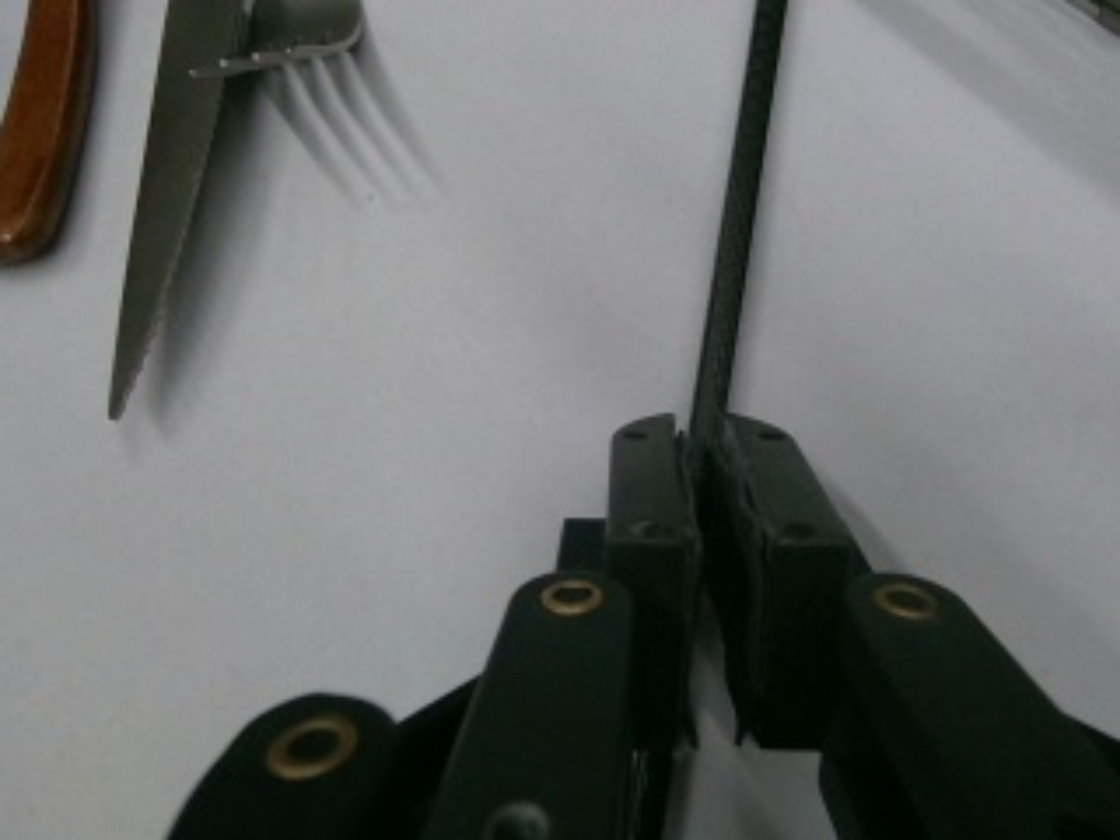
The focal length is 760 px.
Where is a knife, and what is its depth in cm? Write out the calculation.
Position in the image: (22, 183)
Endpoints: (2, 123), (79, 147)
Size in the image = sqrt((79 - 2)**2 + (147 - 123)**2) = 81 px
Real size ~ 1.4 cm
Depth = focal length * real size / size in the image = 760 * 1.4 / 81 = 13.1 cm
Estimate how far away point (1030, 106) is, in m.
0.137
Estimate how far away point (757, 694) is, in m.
0.073
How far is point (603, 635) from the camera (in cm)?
6.3
